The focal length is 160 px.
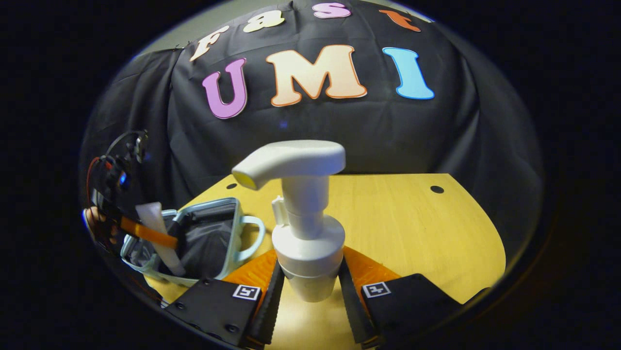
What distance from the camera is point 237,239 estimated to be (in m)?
0.312

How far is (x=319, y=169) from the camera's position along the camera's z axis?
0.064 m

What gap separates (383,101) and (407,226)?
19.01 inches

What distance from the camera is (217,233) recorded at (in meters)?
0.358

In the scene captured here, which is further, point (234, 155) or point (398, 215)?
point (234, 155)

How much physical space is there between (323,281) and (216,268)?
0.306 meters

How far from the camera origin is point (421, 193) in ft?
1.456

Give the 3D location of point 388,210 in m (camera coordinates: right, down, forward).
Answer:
(0.227, 0.101, 0.405)

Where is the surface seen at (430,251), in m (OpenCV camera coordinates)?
(0.272, 0.184, 0.240)

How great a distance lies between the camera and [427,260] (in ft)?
0.727

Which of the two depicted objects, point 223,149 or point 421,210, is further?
point 223,149

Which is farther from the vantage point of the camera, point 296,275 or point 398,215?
point 398,215

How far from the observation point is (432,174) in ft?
1.782

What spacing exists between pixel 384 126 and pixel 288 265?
58.9cm

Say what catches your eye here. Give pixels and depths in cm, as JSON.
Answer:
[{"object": "pump bottle", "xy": [303, 228], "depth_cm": 8.1}]

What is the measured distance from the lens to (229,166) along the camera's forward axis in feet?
2.428

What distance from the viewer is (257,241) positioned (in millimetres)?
294

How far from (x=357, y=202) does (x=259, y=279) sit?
42.2 cm
